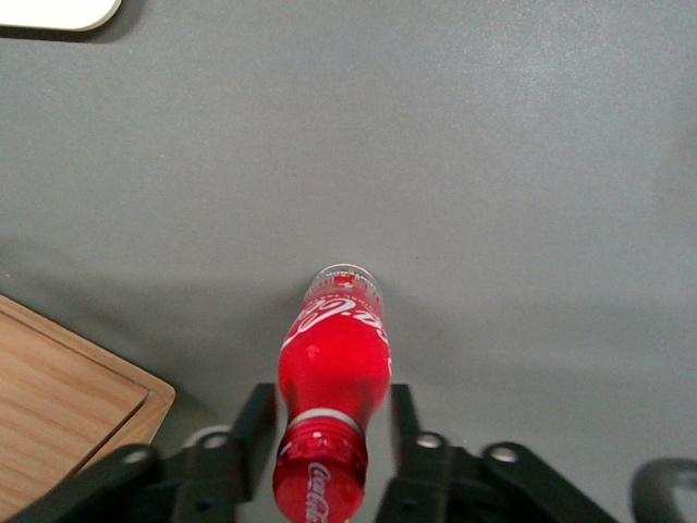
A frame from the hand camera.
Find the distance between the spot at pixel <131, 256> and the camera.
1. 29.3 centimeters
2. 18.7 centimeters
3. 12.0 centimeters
1

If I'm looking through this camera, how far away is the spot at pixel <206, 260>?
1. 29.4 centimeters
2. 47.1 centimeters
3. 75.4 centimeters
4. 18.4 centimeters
1

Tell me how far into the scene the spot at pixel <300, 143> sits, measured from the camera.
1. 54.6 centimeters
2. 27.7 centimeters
2

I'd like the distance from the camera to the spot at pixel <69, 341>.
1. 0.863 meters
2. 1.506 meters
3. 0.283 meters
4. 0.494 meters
3

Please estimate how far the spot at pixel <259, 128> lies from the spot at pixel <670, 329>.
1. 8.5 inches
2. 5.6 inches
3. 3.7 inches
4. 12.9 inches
4

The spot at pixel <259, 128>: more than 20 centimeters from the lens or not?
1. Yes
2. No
1

